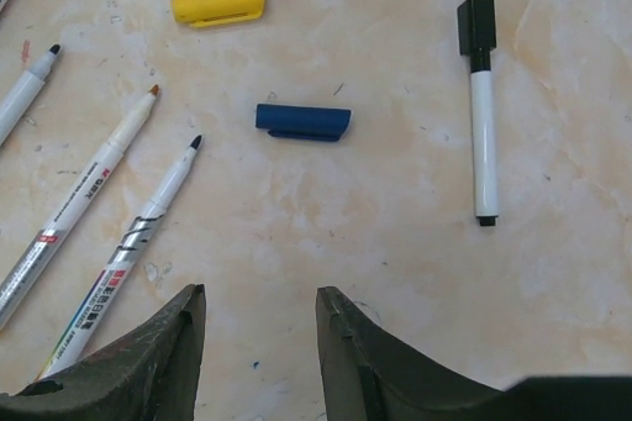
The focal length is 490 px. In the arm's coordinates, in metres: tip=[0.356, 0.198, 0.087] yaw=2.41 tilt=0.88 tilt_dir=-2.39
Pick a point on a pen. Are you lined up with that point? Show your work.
Pen: at (91, 182)
Spot straight below the gripper: (246, 274)
Gap right in the picture ≈ -0.067 m
Gap up in the picture ≈ 0.040 m
Picture right, in the arm's axes = (cos(yaw), sin(yaw)) = (cos(2.41), sin(2.41)) = (-0.744, 0.668)
Picture up, in the arm's axes = (-sin(yaw), cos(yaw)) = (-0.668, -0.744)
Move = gap right × picture right + gap up × picture up = -0.067 × (-0.744, 0.668) + 0.040 × (-0.668, -0.744) = (0.023, -0.075) m
Goal = tip + move = (0.356, 0.198) + (0.023, -0.075) = (0.379, 0.123) m
Distance to move = √(0.023² + (-0.075)²) = 0.078 m
Lined up (within 0.02 m)? 0.078 ≥ 0.02, so no
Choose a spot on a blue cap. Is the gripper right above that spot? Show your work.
Blue cap: at (311, 124)
Spot straight below the gripper: (246, 274)
Gap right in the picture ≈ 0.028 m
Gap up in the picture ≈ 0.068 m
Picture right, in the arm's axes = (cos(yaw), sin(yaw)) = (cos(2.41), sin(2.41)) = (-0.744, 0.668)
Picture up, in the arm's axes = (-sin(yaw), cos(yaw)) = (-0.668, -0.744)
Move = gap right × picture right + gap up × picture up = 0.028 × (-0.744, 0.668) + 0.068 × (-0.668, -0.744) = (-0.066, -0.032) m
Goal = tip + move = (0.356, 0.198) + (-0.066, -0.032) = (0.290, 0.166) m
Distance to move = √((-0.066)² + (-0.032)²) = 0.073 m
Lined up (within 0.02 m)? 0.073 ≥ 0.02, so no
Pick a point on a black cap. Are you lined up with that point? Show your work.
Black cap: at (478, 10)
Spot straight below the gripper: (246, 274)
Gap right in the picture ≈ 0.103 m
Gap up in the picture ≈ 0.121 m
Picture right, in the arm's axes = (cos(yaw), sin(yaw)) = (cos(2.41), sin(2.41)) = (-0.744, 0.668)
Picture up, in the arm's axes = (-sin(yaw), cos(yaw)) = (-0.668, -0.744)
Move = gap right × picture right + gap up × picture up = 0.103 × (-0.744, 0.668) + 0.121 × (-0.668, -0.744) = (-0.157, -0.021) m
Goal = tip + move = (0.356, 0.198) + (-0.157, -0.021) = (0.199, 0.177) m
Distance to move = √((-0.157)² + (-0.021)²) = 0.158 m
Lined up (within 0.02 m)? 0.158 ≥ 0.02, so no
